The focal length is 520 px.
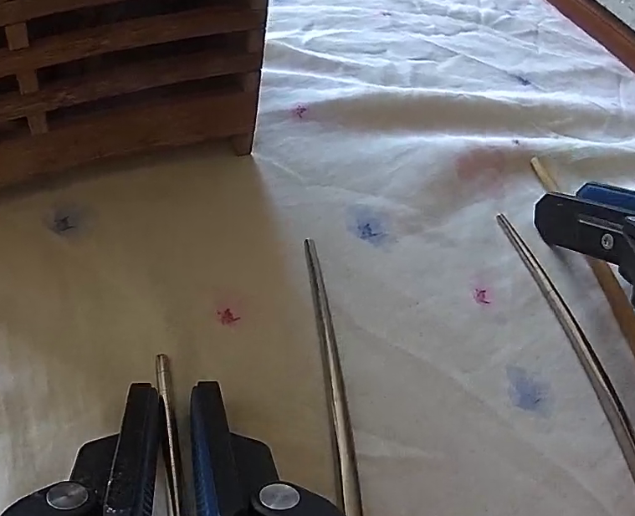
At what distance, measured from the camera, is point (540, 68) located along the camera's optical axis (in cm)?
28.1

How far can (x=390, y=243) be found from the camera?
6.70 inches

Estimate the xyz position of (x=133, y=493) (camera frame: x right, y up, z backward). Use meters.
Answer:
(-0.030, -0.041, -0.079)

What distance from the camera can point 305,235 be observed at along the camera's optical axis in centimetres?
16.5

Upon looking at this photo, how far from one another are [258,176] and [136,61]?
0.058m

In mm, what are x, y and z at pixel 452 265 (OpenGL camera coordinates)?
(46, -2, -171)

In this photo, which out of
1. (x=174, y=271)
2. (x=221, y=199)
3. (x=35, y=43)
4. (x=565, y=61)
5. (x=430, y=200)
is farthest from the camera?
(x=565, y=61)

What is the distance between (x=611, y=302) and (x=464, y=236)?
68mm

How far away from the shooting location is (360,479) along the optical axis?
0.122 meters

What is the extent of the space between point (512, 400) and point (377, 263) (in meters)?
0.060

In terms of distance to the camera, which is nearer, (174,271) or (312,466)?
(312,466)

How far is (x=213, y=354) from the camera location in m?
0.134

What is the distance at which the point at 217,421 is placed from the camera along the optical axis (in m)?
0.105

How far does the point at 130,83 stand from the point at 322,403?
0.105 meters

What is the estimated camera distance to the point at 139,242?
0.150 meters

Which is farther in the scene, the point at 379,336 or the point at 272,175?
the point at 272,175

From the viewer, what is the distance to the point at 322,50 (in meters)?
0.237

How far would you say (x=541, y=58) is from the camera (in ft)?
0.957

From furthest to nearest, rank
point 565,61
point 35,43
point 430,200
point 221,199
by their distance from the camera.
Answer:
1. point 565,61
2. point 430,200
3. point 221,199
4. point 35,43

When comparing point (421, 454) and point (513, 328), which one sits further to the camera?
point (513, 328)

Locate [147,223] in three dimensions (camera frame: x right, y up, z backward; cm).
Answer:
(-5.3, 1.1, -15.5)

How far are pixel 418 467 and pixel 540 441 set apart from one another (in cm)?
4.3

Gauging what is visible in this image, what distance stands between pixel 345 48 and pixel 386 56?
0.021 meters
